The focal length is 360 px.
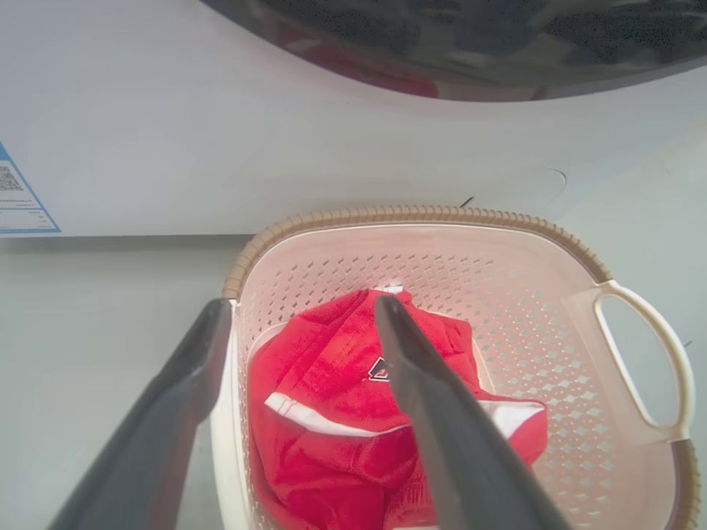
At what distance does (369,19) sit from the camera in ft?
0.470

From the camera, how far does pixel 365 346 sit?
28.1 cm

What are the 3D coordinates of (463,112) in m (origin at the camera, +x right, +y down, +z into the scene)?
(0.072, -0.101, 0.251)

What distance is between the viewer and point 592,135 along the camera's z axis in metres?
0.308

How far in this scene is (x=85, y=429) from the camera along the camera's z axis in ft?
0.844

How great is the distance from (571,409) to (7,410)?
0.454 metres

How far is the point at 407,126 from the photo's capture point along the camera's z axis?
0.253 metres

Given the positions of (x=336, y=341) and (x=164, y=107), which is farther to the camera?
(x=336, y=341)

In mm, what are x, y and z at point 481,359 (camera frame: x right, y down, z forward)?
(129, 97, 379)

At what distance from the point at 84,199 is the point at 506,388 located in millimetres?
403

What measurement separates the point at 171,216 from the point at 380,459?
0.255m

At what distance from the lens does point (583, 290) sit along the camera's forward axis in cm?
30.0

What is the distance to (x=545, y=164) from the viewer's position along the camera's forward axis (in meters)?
0.337

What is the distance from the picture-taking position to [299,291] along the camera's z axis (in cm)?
28.6

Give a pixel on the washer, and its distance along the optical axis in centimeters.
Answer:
(208, 110), 20.8 centimeters

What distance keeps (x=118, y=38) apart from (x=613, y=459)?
0.402 metres

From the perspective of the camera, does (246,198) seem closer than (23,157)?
No
